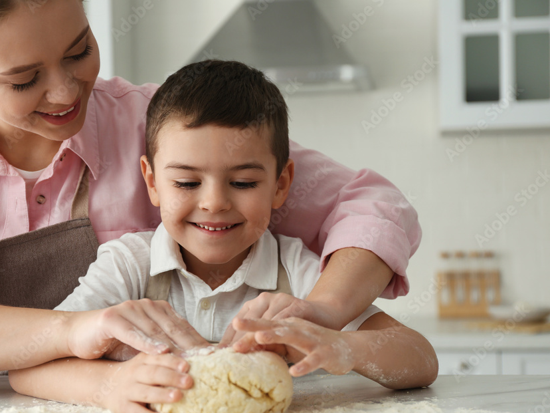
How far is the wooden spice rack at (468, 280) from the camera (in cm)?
282.8
